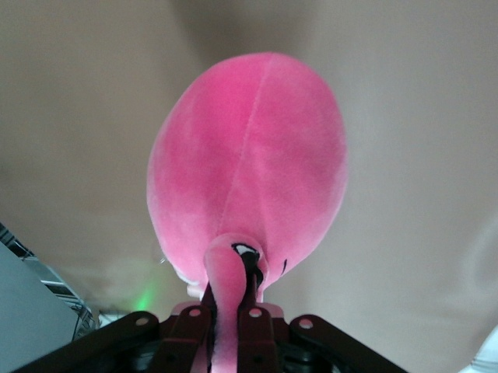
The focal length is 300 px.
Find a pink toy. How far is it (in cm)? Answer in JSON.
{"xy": [247, 171], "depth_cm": 16.8}
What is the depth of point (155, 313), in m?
0.987
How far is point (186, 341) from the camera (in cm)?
9.4
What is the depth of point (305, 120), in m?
0.184
